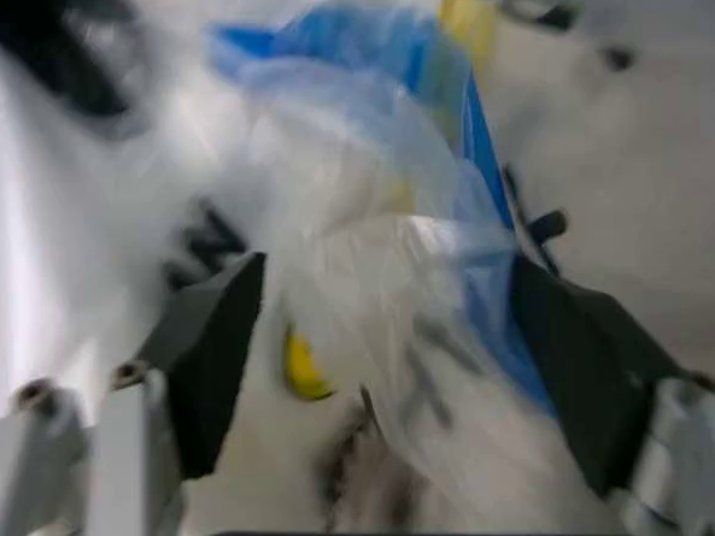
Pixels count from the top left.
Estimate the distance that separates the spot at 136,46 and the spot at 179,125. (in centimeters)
3.4 cm

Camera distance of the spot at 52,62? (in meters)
0.177 m

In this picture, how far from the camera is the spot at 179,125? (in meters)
0.214 m

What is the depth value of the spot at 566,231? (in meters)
0.277 m

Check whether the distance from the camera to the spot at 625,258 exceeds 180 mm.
yes

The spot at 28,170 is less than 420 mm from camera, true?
yes

